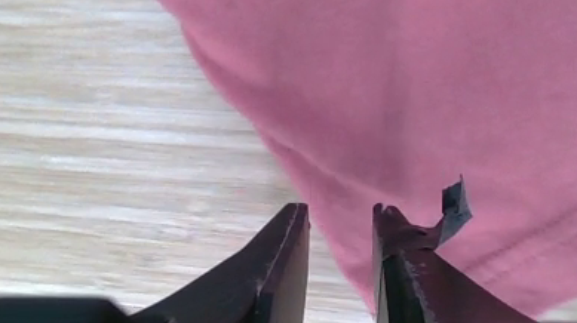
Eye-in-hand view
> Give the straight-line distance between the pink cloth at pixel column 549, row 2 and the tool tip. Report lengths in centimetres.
7.6cm.
